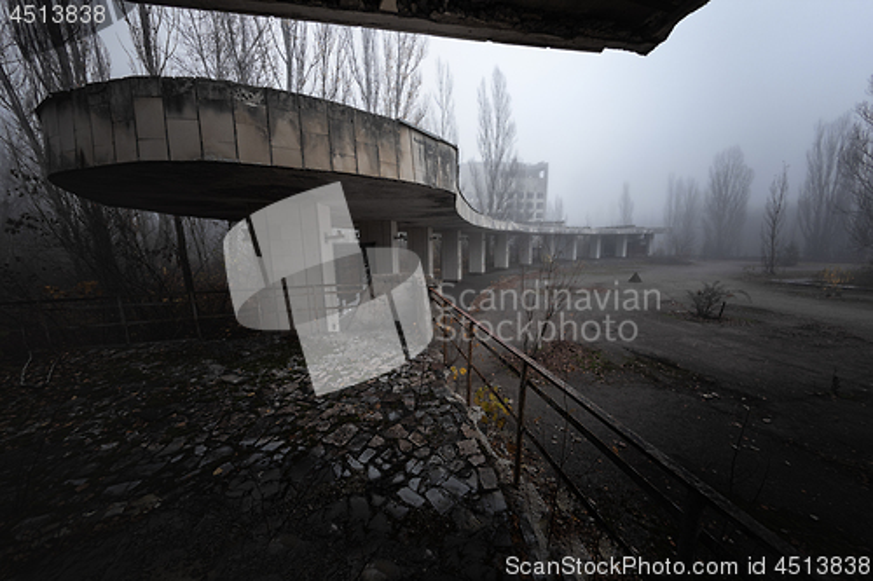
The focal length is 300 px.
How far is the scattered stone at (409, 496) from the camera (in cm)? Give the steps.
Edge pixels: (398, 489), (422, 506)
Actual size ≈ 23.3 cm
Apparent size = √((422 - 398)² + (506 - 489)²) = 29 px
Distance from the camera = focal length × actual size / apparent size = 300 × 23.3 / 29 = 241.0 cm
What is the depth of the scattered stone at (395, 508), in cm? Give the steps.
Edge pixels: (386, 503), (406, 515)
Actual size ≈ 18.5 cm
Apparent size = √((406 - 386)² + (515 - 503)²) = 23 px
Distance from the camera = focal length × actual size / apparent size = 300 × 18.5 / 23 = 241.3 cm
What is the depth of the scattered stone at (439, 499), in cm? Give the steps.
Edge pixels: (430, 488), (448, 511)
Actual size ≈ 23.7 cm
Apparent size = √((448 - 430)² + (511 - 488)²) = 29 px
Distance from the camera = focal length × actual size / apparent size = 300 × 23.7 / 29 = 245.2 cm
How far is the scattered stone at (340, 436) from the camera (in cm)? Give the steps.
Edge pixels: (326, 443), (353, 424)
Actual size ≈ 37.0 cm
Apparent size = √((353 - 326)² + (443 - 424)²) = 33 px
Distance from the camera = focal length × actual size / apparent size = 300 × 37.0 / 33 = 336.4 cm
